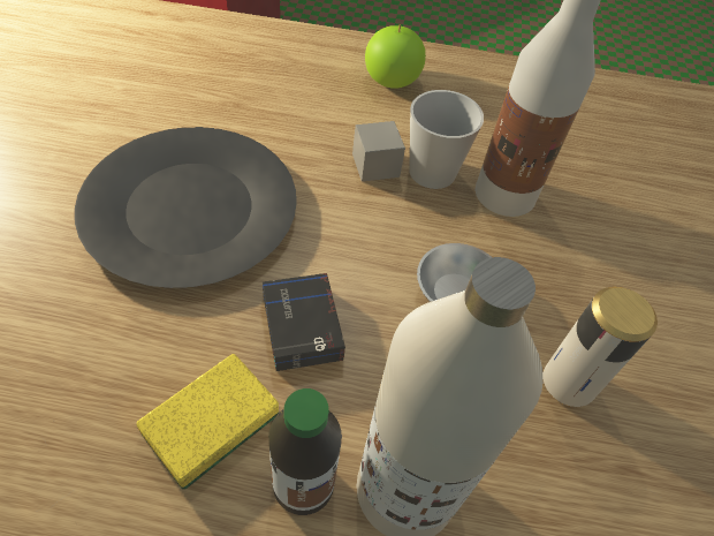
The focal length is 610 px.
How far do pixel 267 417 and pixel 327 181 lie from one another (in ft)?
1.045

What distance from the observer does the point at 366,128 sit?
0.744 metres

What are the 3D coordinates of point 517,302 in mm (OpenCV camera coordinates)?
(74, 16, 283)

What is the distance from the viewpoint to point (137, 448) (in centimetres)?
53.8

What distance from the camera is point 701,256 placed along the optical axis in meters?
0.729

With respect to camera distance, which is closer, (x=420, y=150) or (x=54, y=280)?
(x=54, y=280)

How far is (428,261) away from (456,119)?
0.647 ft

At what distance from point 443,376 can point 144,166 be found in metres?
0.543

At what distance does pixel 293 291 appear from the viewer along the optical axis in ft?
2.029

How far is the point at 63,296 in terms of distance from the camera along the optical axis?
624mm

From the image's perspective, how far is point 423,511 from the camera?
43.9cm

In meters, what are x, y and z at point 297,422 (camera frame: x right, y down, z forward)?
(-0.039, 0.101, 0.402)

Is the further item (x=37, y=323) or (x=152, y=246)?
(x=152, y=246)

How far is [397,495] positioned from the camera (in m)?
0.431

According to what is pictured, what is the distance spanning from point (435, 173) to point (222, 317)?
304mm

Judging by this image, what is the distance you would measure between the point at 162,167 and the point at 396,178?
28.7cm

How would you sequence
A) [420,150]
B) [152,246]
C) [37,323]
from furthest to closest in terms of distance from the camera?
[420,150], [152,246], [37,323]

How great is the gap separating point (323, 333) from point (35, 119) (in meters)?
0.496

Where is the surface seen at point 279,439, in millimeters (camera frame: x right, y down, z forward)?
(-54, 120, 428)

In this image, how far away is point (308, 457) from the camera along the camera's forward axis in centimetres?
42.3

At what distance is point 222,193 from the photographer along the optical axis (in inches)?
28.46

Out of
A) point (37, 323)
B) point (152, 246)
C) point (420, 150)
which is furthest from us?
point (420, 150)
